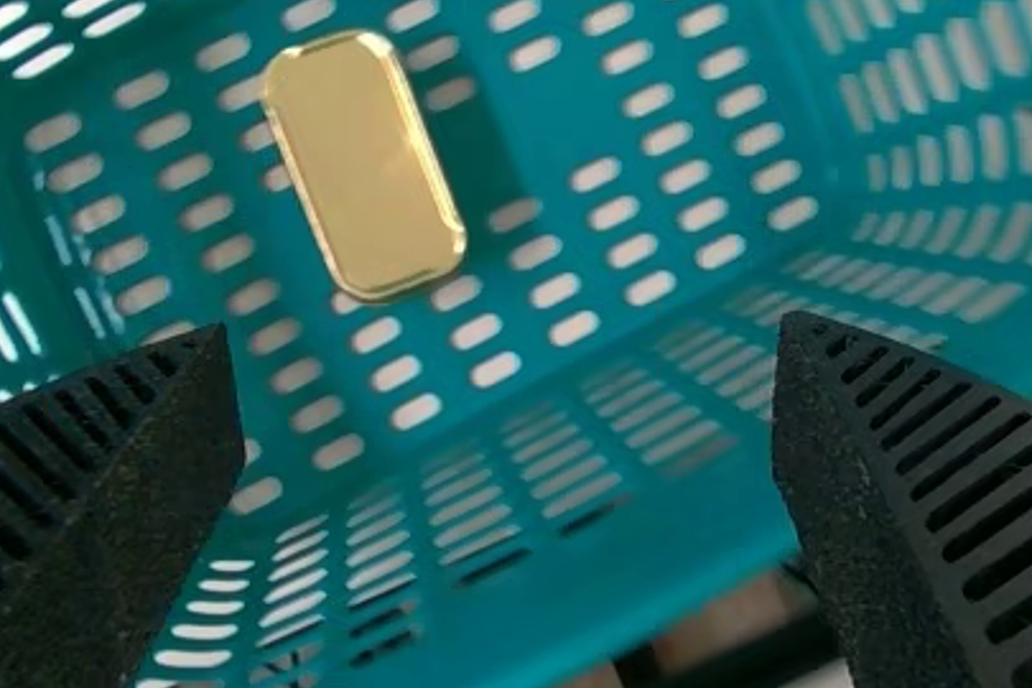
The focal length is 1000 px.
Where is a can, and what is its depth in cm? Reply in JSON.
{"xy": [365, 164], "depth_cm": 35.9}
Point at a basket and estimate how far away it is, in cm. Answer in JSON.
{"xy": [625, 62], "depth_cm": 42.0}
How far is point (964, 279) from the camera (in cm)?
31.5
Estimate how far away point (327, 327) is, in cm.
40.7
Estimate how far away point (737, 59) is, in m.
0.426
